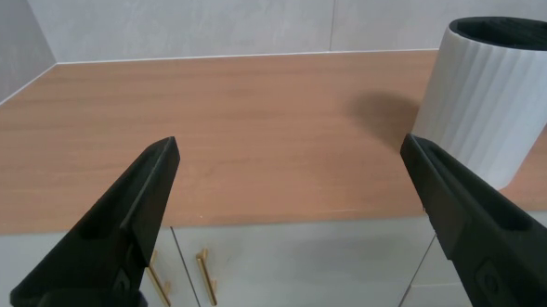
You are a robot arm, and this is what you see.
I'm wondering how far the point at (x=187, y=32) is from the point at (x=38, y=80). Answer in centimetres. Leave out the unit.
38.0
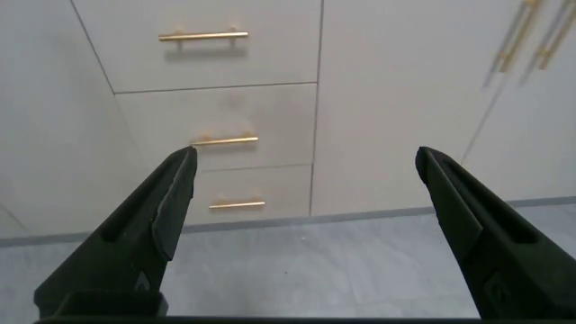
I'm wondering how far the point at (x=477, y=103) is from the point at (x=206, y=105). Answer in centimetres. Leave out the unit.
63.4
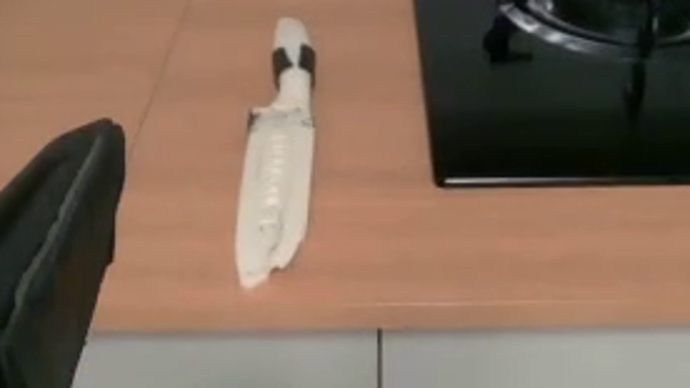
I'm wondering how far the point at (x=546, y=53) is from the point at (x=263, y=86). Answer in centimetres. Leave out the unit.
19.3
